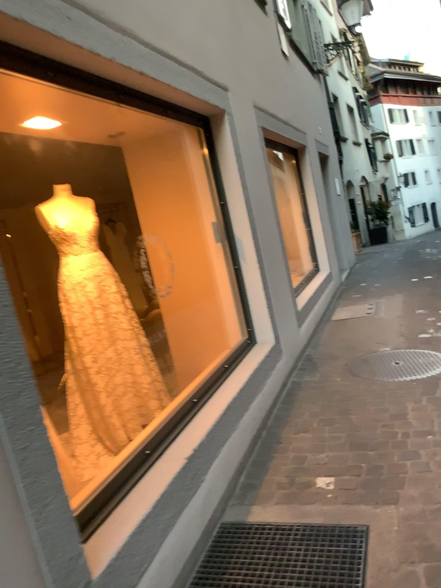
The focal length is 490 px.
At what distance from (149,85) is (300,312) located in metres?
2.74

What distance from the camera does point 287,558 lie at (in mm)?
1901

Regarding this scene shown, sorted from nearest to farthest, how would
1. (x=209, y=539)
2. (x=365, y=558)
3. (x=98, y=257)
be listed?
(x=365, y=558) → (x=209, y=539) → (x=98, y=257)

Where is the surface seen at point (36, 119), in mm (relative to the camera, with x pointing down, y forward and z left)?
(-850, 2461, 924)

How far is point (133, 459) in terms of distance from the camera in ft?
6.75

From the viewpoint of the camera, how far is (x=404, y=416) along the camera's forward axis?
279 centimetres

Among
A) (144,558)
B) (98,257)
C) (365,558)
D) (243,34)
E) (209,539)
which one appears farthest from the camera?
(243,34)

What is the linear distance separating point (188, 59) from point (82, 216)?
117 cm

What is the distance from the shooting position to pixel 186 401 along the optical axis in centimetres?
267

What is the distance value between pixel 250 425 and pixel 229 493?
0.52 meters

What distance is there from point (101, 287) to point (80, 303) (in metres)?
0.17

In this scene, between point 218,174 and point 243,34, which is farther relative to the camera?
point 243,34

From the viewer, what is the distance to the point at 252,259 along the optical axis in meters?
3.57

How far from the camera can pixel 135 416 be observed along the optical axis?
10.5ft

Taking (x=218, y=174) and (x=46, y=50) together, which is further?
(x=218, y=174)

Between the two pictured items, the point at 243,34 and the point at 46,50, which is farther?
the point at 243,34

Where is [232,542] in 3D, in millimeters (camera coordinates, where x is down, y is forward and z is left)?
(1077, 2059, -53)

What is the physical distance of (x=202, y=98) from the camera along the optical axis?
3.04 m

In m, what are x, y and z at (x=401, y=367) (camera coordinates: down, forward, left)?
(0.58, 3.53, -1.32)

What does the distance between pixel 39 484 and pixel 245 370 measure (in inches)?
74.4

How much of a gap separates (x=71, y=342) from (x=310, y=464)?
169 centimetres

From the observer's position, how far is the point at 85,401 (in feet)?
10.7

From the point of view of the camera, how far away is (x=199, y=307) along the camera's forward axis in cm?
370
